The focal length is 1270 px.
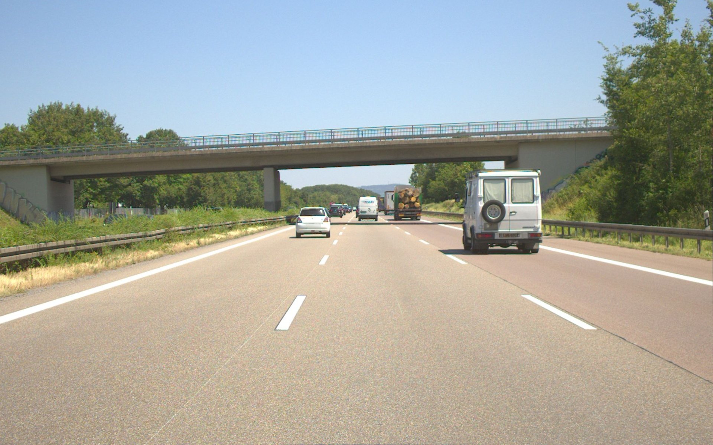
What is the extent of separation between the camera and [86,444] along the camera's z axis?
8.12 metres

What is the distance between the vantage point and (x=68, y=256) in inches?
1230

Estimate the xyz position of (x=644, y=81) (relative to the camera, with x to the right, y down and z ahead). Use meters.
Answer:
(14.07, -6.56, 61.63)

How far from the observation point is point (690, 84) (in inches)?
2161

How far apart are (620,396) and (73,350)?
6.09 m

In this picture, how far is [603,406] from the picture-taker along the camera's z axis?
380 inches

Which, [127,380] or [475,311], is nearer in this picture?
[127,380]

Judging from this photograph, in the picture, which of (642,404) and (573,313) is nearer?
(642,404)

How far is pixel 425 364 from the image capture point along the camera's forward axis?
12241 millimetres

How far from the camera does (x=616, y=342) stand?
1404 centimetres

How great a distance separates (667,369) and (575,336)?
2976mm

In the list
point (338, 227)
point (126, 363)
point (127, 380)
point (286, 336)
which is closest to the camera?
point (127, 380)

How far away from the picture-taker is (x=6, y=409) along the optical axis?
963 centimetres

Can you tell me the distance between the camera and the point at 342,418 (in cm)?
910

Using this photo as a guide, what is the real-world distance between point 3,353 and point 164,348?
1.68 m

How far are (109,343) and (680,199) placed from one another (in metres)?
43.7

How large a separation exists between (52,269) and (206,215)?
95.9ft

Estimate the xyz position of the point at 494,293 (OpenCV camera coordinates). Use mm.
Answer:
(2436, 1297, 22101)

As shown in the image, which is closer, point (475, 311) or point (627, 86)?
point (475, 311)

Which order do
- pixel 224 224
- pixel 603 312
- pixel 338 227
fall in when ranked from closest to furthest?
pixel 603 312, pixel 338 227, pixel 224 224

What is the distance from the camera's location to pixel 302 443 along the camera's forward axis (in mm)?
8171

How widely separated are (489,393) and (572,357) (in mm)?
2623

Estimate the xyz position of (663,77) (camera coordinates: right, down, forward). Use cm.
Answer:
(1425, -644, 5859)
